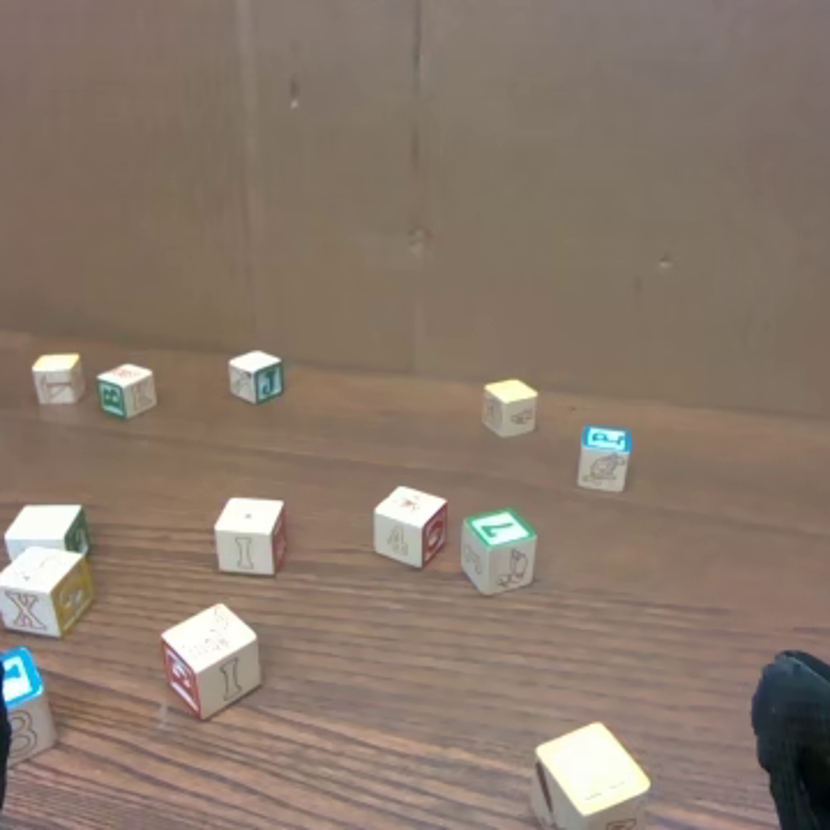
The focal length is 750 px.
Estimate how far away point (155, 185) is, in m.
0.65
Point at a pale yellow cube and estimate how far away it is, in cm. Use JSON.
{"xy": [586, 787], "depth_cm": 25.2}
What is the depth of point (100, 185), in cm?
66.3
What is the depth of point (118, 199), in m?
0.66
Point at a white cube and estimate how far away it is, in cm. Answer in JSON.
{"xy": [213, 665], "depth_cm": 30.7}
